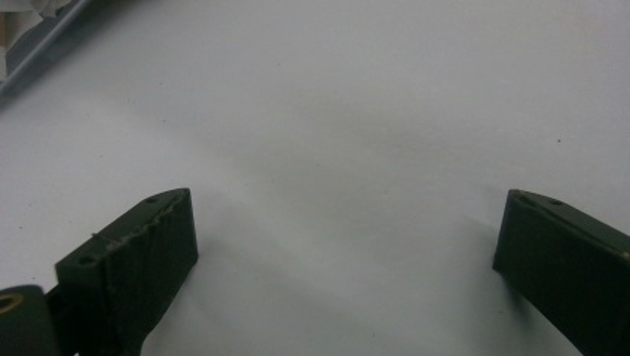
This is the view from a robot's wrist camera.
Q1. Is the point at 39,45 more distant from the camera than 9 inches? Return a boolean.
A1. false

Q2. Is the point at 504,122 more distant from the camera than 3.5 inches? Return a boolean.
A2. true

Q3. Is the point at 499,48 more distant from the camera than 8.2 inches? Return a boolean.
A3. false

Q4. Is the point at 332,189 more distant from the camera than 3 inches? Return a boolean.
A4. true

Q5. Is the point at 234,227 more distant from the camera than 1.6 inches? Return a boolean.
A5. true

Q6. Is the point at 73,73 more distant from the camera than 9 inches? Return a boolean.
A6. false

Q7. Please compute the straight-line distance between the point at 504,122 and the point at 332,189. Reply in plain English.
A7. Somewhere around 2.8 inches.

